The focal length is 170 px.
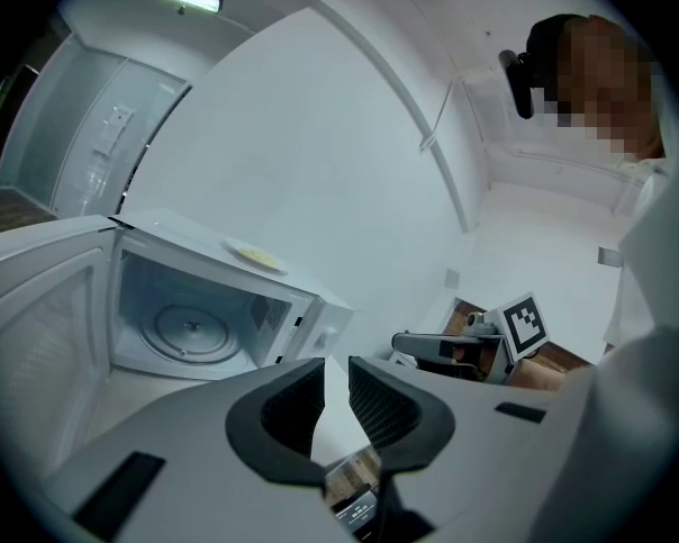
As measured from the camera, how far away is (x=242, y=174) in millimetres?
478

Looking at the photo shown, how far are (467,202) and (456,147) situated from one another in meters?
0.569

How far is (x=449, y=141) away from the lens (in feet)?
3.138

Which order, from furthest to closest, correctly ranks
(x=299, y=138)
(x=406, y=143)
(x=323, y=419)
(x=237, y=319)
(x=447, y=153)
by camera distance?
(x=447, y=153), (x=406, y=143), (x=299, y=138), (x=237, y=319), (x=323, y=419)

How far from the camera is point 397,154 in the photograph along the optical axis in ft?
2.644

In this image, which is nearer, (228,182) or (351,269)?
(228,182)

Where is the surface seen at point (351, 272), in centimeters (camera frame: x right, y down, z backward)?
(6.2, 0.6, -88.6)

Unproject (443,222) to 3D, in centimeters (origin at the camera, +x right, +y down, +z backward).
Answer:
(89.2, -42.6, -130.0)

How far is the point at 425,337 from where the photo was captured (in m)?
0.187

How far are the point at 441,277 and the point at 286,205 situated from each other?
1.639 m

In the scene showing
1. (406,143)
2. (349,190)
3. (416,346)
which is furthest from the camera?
(406,143)

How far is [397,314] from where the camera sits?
51.88 inches

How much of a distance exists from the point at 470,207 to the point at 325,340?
197.3 centimetres

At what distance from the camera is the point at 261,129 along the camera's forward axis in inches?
17.87

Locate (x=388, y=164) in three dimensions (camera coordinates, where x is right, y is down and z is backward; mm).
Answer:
(259, -566, -796)

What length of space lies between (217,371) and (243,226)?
0.460m

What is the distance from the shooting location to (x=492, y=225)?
1.538m

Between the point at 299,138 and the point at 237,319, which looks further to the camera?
the point at 299,138

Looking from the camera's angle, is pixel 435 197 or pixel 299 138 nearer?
pixel 299 138

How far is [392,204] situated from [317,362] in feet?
3.169

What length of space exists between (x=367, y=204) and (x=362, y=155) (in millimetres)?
232

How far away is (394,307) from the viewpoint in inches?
49.15

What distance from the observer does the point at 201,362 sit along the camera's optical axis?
245mm
